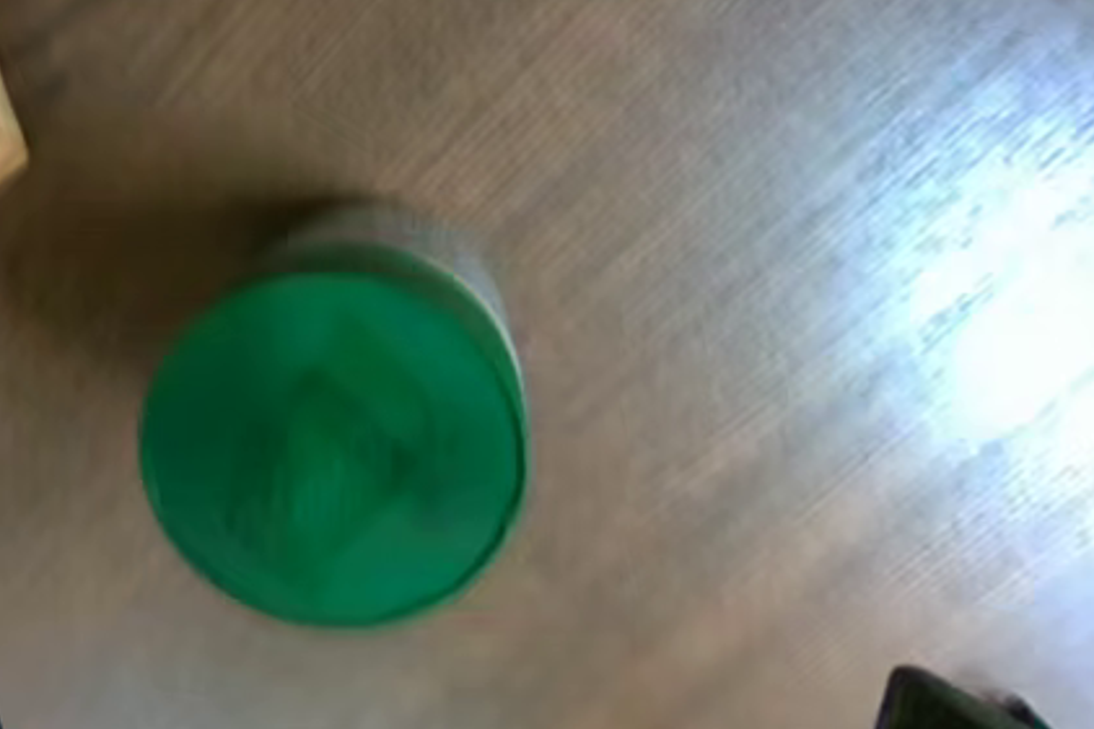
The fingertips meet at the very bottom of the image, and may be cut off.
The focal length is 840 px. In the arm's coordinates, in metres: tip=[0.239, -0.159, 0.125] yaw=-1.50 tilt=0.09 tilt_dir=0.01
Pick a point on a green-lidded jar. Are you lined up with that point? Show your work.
Green-lidded jar: at (335, 416)
Going straight down, the gripper lands at: (445, 507)
Error right in the image ≈ -0.018 m
Error up in the image ≈ 0.017 m
Image right, in the arm's axes = (cos(yaw), sin(yaw)) = (cos(-1.50), sin(-1.50)) = (0.071, -0.997)
Image up, in the arm's axes = (-sin(yaw), cos(yaw)) = (0.997, 0.071)
Move = error right × image right + error up × image up = -0.018 × (0.071, -0.997) + 0.017 × (0.997, 0.071) = (0.016, 0.019) m
New position = tip + move = (0.239, -0.159) + (0.016, 0.019) = (0.255, -0.140) m
Length of the move = √(0.016² + 0.019²) = 0.025 m
Lined up (within 0.02 m)? 0.025 ≥ 0.02, so no
